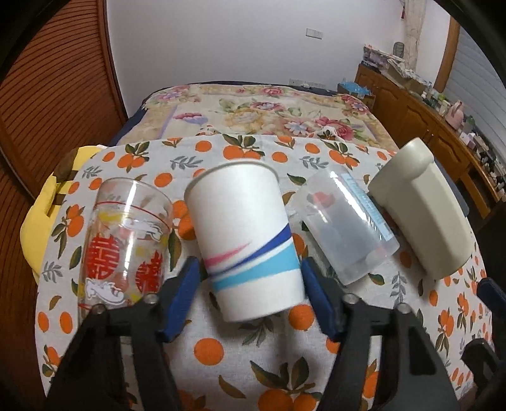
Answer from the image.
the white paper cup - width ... 5.3 cm
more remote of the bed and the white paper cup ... the bed
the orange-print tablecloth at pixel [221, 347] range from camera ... 10.9 cm
